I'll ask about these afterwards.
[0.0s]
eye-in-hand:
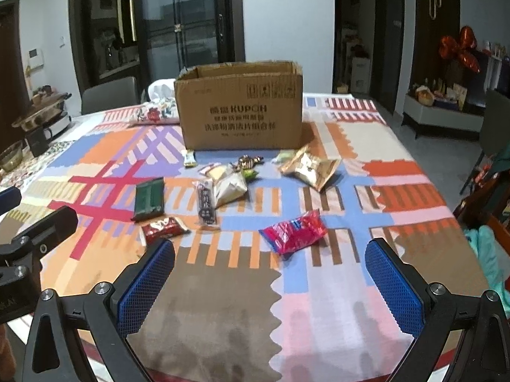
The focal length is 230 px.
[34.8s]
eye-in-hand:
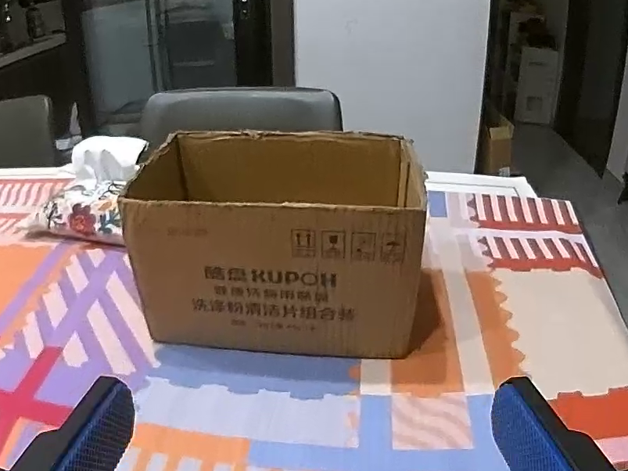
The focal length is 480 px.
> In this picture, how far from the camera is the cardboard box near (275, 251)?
14.0in
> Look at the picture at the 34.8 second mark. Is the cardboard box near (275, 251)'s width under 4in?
No
